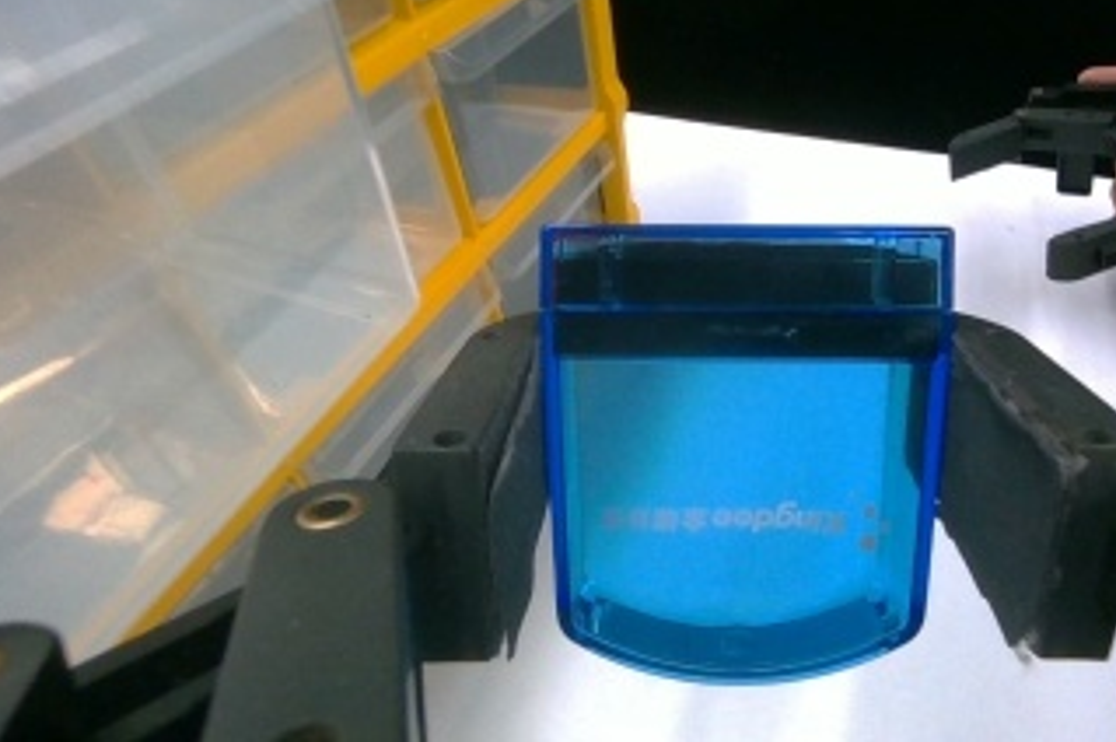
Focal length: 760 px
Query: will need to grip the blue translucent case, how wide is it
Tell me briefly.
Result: My estimate is 4.5 cm.
